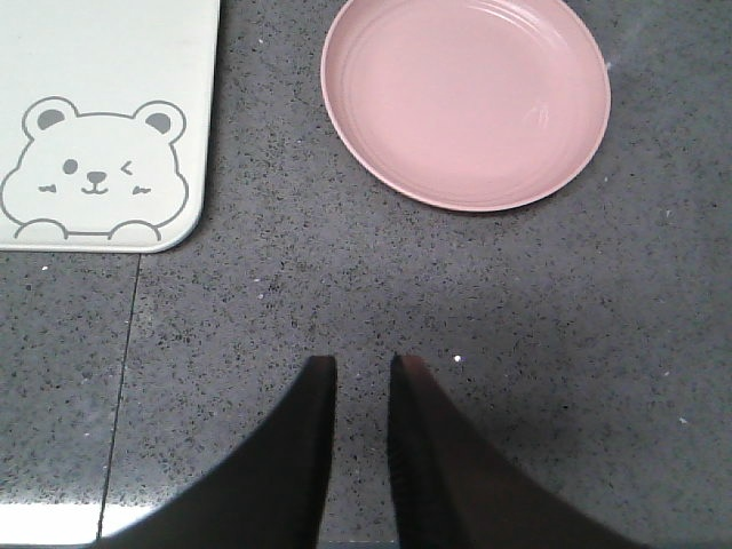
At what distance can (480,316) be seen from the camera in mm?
367

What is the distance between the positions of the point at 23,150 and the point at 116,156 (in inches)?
2.32

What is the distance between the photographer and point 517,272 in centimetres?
37.7

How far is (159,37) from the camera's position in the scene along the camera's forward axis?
1.340 ft

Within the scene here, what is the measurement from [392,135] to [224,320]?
0.170 meters

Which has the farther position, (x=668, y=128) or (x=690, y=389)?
(x=668, y=128)

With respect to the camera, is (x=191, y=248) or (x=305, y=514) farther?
(x=191, y=248)

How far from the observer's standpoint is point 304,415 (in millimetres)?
90

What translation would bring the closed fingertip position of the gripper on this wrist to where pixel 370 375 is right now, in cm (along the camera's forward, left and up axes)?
(23.0, -0.3, -4.3)

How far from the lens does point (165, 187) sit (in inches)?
14.69

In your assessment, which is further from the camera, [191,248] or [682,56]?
[682,56]

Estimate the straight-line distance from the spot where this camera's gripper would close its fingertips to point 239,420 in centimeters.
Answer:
23.8

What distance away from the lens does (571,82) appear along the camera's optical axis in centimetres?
40.7

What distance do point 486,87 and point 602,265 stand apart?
151 mm

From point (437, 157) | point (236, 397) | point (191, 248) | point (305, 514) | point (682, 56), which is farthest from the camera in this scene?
point (682, 56)

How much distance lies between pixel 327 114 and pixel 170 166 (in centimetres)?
11.3

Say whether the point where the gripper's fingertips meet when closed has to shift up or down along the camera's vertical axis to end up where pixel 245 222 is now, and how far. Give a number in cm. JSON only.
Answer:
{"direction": "up", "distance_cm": 5.4}

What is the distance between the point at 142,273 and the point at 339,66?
0.632 feet

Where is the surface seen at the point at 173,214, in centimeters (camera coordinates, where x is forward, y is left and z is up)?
(36.7, 12.4, 2.8)

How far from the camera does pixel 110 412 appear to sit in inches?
13.09

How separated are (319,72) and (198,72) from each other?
0.085 meters

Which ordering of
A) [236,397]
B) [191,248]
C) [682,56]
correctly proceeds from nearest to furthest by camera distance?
[236,397]
[191,248]
[682,56]

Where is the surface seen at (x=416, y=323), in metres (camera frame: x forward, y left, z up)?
(0.362, -0.033, -0.042)

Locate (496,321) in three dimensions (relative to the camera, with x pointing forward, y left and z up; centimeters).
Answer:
(36.6, -8.5, -4.1)

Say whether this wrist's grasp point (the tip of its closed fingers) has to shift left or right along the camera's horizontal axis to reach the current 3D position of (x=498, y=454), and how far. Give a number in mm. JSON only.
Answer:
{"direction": "right", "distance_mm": 18}

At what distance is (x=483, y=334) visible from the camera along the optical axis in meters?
0.363

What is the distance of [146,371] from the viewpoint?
0.341 meters
